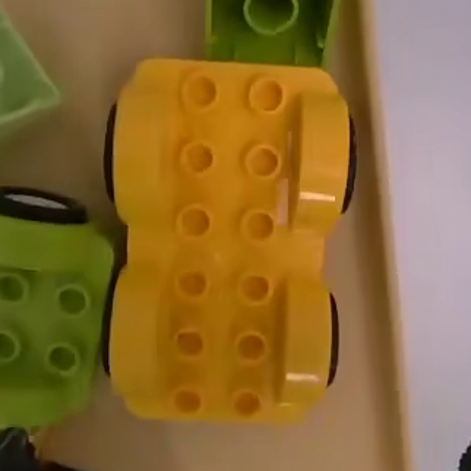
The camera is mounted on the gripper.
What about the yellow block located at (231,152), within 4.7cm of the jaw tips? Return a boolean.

false

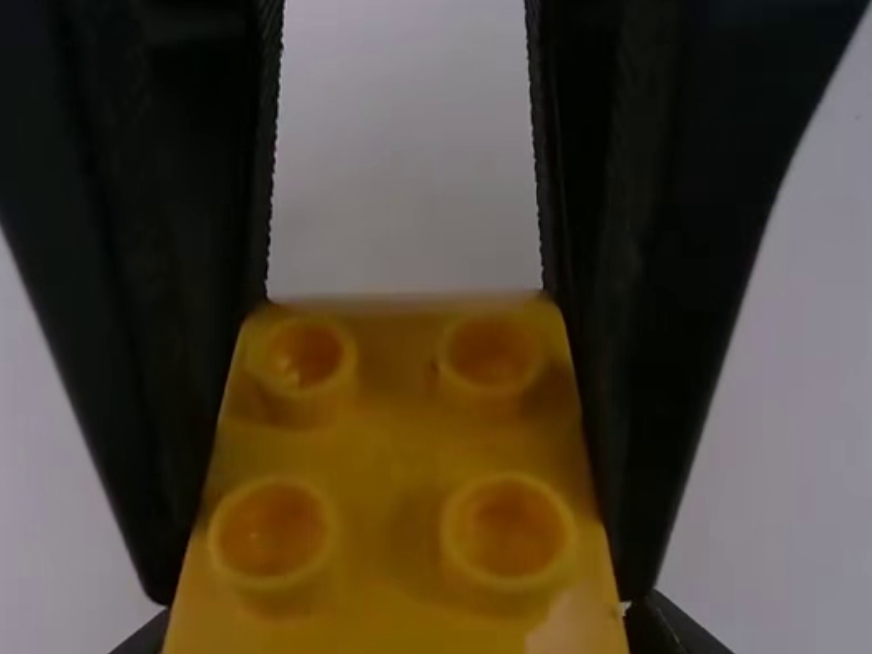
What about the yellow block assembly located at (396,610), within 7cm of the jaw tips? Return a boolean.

true

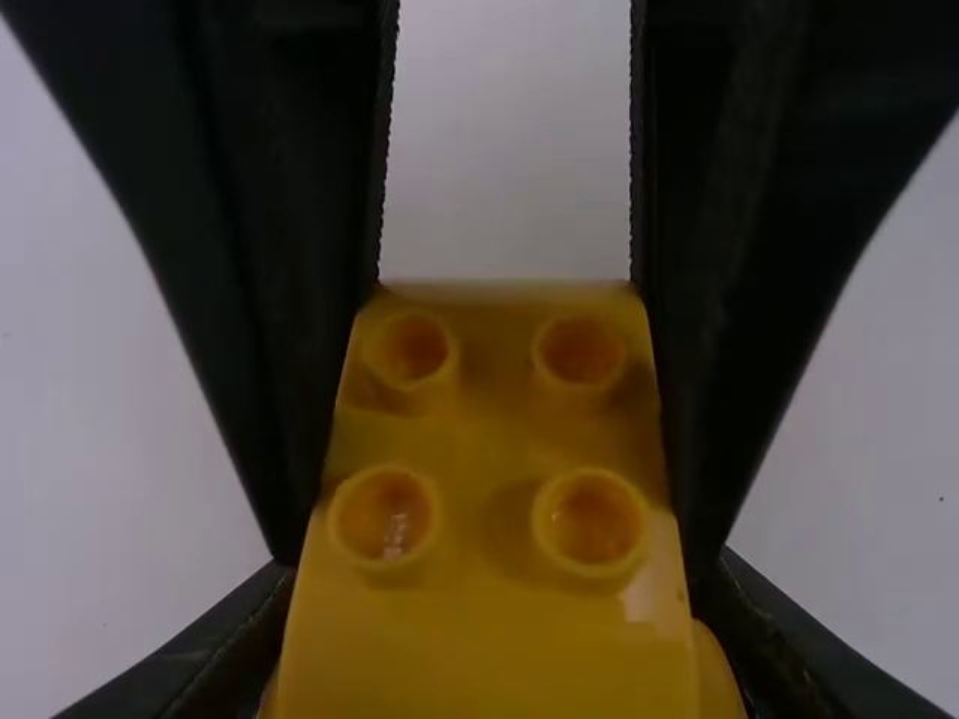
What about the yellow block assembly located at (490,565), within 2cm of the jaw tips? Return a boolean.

false

